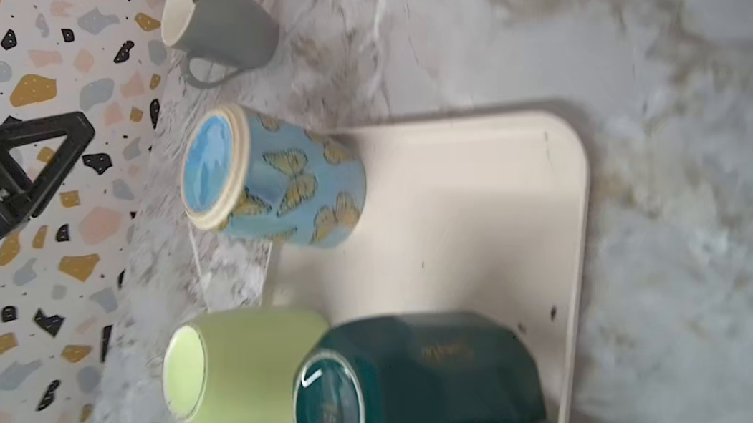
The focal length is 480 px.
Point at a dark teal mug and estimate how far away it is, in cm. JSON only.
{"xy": [418, 401], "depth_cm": 19.6}
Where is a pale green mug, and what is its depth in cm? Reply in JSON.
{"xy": [232, 359], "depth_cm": 31.0}
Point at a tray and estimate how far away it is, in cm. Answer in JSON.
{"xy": [471, 227], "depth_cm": 30.1}
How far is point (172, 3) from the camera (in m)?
0.508
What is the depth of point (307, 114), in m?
0.460
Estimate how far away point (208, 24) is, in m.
0.464
